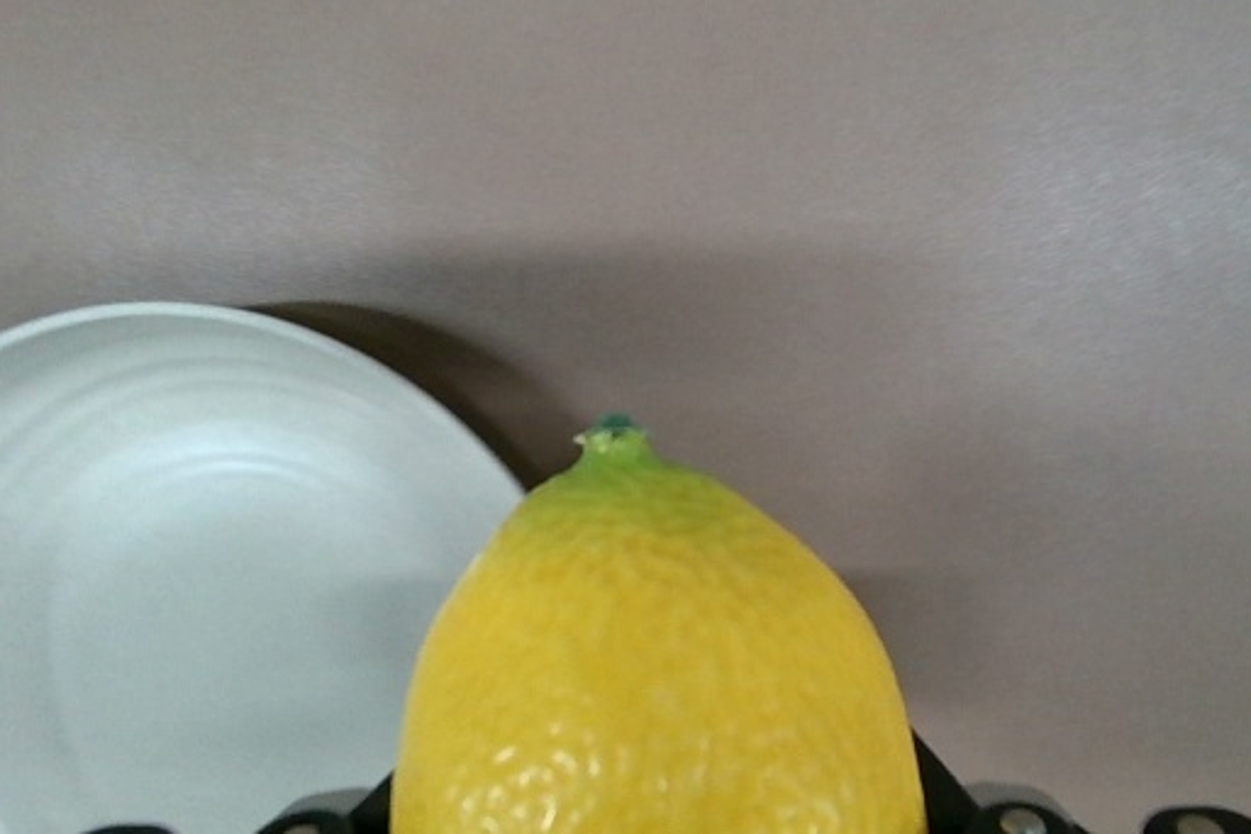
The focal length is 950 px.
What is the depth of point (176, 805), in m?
0.238
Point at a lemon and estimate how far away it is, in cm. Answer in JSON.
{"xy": [659, 757], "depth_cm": 8.7}
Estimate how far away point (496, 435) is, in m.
0.230
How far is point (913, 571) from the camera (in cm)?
22.5
